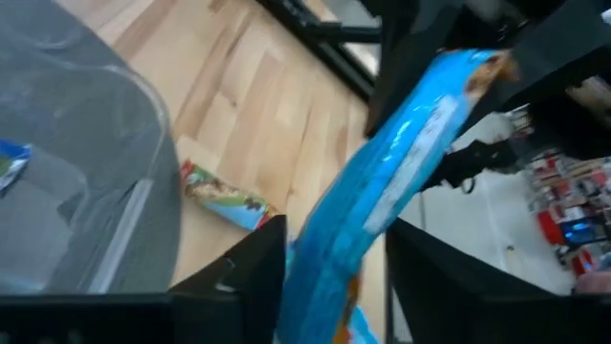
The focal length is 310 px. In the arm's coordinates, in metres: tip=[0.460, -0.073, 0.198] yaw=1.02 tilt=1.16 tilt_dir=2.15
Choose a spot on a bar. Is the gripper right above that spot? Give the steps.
Bar: pixel (401, 153)
Spot straight below the gripper: (336, 228)
Offset right in the image: about -0.009 m (as if seen from straight overhead; perspective puts the point's pixel right of the landing spot)
Offset up in the image: about 0.009 m
Image right, in the arm's axes = (cos(yaw), sin(yaw)) = (cos(1.02), sin(1.02)) = (0.523, 0.852)
Image up, in the arm's axes = (-sin(yaw), cos(yaw)) = (-0.852, 0.523)
Move = offset right * image right + offset up * image up = -0.009 * (0.523, 0.852) + 0.009 * (-0.852, 0.523) = (-0.012, -0.003) m
Goal = tip + move = (0.460, -0.073) + (-0.012, -0.003) = (0.448, -0.076) m
Length of the move = sqrt((-0.012)^2 + (-0.003)^2) = 0.012 m
Lined up (within 0.02 m)? 0.012 < 0.02, so yes
